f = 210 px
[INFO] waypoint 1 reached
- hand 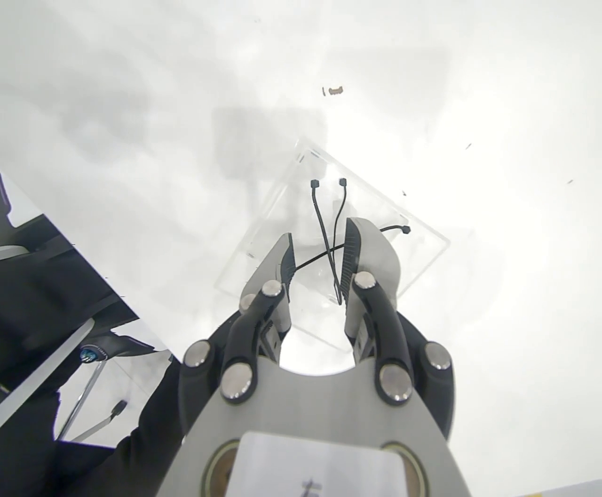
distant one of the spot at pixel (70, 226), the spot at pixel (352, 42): The spot at pixel (70, 226)
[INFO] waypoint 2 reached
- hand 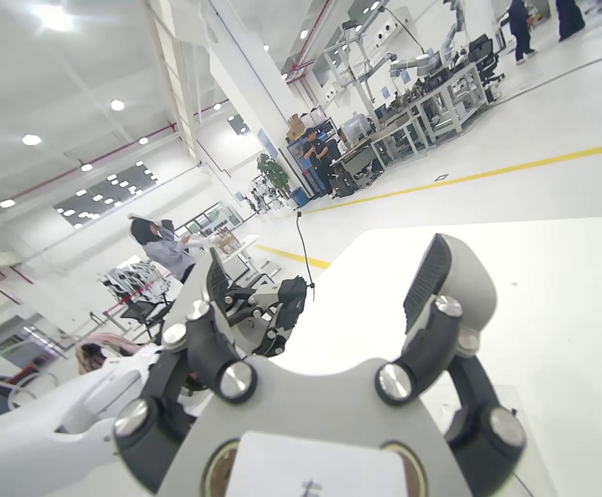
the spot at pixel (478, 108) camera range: 352.2 cm
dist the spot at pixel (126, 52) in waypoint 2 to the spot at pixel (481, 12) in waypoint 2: 688.4 cm
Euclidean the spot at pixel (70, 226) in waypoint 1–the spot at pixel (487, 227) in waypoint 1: 29.7 cm
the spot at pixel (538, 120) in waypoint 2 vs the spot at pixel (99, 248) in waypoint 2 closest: The spot at pixel (538, 120) in waypoint 2
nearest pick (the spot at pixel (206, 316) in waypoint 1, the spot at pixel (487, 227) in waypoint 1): The spot at pixel (487, 227) in waypoint 1
